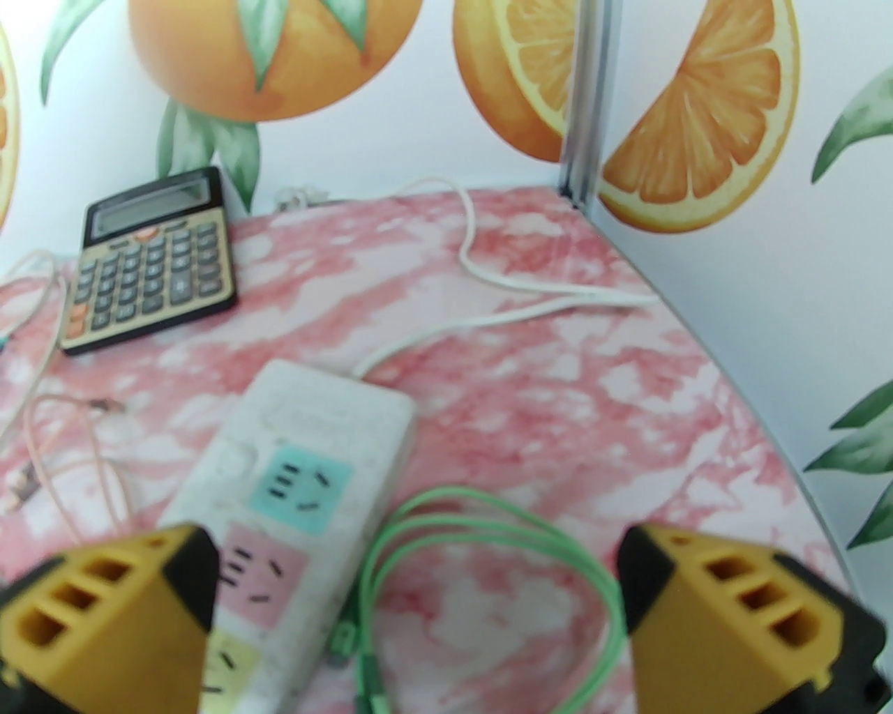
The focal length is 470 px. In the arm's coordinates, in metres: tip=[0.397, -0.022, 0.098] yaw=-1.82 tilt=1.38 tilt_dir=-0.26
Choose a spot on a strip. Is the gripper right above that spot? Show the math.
Strip: pixel (314, 427)
Going straight down, the gripper lands at: (422, 654)
Offset right in the picture ≈ -0.046 m
Offset up in the picture ≈ 0.087 m
Picture right, in the arm's axes = (cos(yaw), sin(yaw)) = (cos(-1.82), sin(-1.82)) = (-0.247, -0.969)
Picture up, in the arm's axes = (-sin(yaw), cos(yaw)) = (0.969, -0.247)
Move = offset right * picture right + offset up * picture up = -0.046 * (-0.247, -0.969) + 0.087 * (0.969, -0.247) = (0.096, 0.023) m
Target = tip + move = (0.397, -0.022) + (0.096, 0.023) = (0.493, 0.001) m
Length of the move = sqrt(0.096^2 + 0.023^2) = 0.099 m
Lined up (within 0.02 m)? 0.099 >= 0.02, so no
